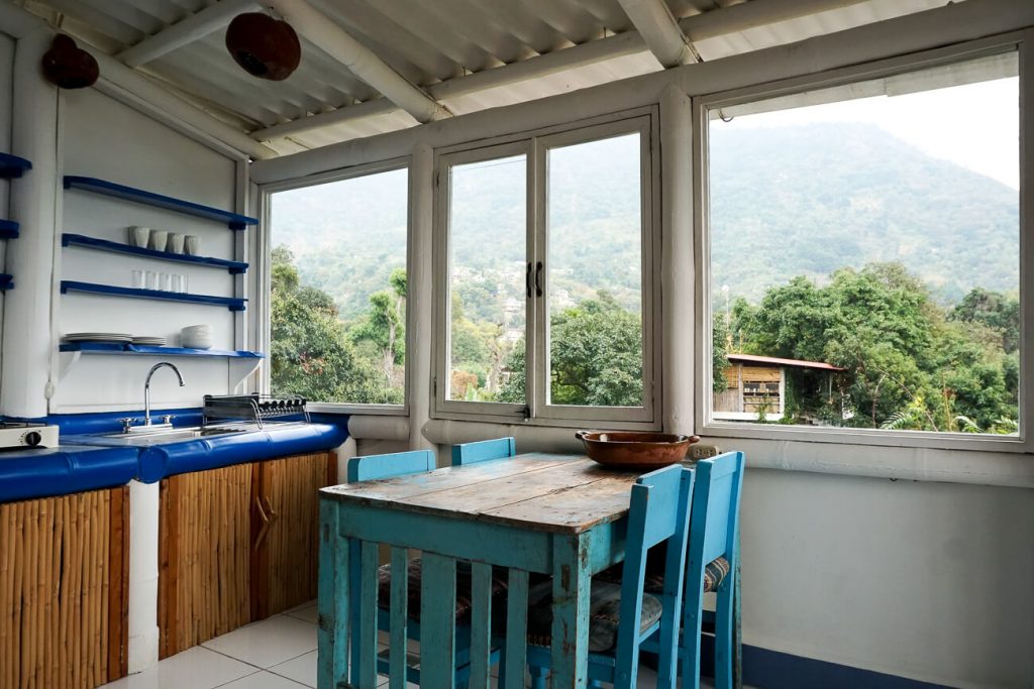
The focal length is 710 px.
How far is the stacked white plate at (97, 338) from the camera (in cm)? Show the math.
Endpoints: (60, 337), (132, 337)
Actual span ≈ 35.0 cm
Span in the image = 132 - 60 = 72 px
Depth = focal length · actual span / span in the image = 710 · 35.0 / 72 = 345.1 cm
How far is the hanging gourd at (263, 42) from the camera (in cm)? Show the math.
Endpoints: (225, 45), (301, 45)
Actual span ≈ 30.1 cm
Span in the image = 301 - 225 = 76 px
Depth = focal length · actual span / span in the image = 710 · 30.1 / 76 = 281.2 cm
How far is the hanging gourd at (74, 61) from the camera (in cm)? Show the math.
Endpoints: (41, 65), (99, 65)
Actual span ≈ 26.4 cm
Span in the image = 99 - 41 = 58 px
Depth = focal length · actual span / span in the image = 710 · 26.4 / 58 = 323.2 cm
